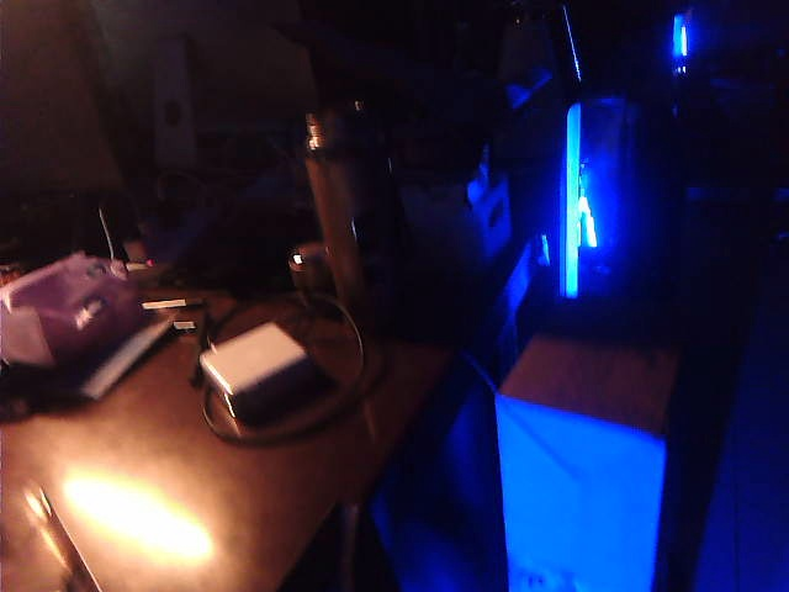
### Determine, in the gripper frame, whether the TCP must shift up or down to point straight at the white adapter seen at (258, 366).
down

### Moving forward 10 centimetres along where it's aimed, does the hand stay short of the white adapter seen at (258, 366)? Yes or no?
yes

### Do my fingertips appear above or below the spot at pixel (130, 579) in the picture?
above

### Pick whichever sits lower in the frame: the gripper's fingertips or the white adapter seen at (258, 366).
the gripper's fingertips

